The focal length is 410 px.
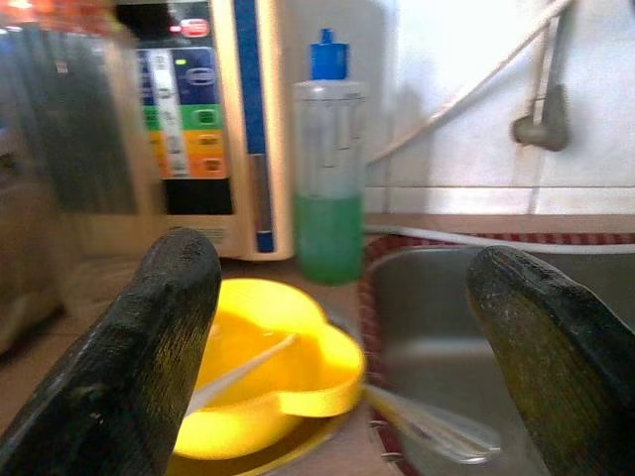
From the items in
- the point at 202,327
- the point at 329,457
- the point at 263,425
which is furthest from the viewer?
the point at 329,457

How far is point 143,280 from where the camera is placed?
0.08 meters

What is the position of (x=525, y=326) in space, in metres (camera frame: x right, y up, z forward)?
(0.040, -0.018, 0.079)

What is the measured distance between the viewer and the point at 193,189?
1.125 ft

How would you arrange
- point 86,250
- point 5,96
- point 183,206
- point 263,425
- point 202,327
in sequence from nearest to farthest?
1. point 202,327
2. point 263,425
3. point 5,96
4. point 86,250
5. point 183,206

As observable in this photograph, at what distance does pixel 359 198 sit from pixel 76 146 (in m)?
0.22

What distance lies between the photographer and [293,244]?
0.37 metres

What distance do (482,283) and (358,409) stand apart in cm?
17.0

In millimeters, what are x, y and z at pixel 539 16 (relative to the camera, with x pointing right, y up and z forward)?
(232, 236, 433)

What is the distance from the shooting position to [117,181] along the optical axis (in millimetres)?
314

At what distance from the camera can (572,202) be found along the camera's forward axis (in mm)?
526

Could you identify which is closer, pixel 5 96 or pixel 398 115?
pixel 5 96

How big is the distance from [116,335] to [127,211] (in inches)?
11.62

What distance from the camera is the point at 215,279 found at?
96 mm

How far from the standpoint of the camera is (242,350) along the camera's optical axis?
0.815 ft

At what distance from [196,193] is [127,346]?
11.77 inches

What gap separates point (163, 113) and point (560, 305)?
1.044ft

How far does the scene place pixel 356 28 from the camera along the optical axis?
450 mm

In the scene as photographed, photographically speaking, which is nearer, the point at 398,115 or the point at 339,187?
the point at 339,187

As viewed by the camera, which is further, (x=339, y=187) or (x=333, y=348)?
(x=339, y=187)

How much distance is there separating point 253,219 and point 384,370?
0.17 m

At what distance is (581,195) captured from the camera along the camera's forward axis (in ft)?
1.71

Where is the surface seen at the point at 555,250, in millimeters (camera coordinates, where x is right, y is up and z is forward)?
(259, -16, 450)
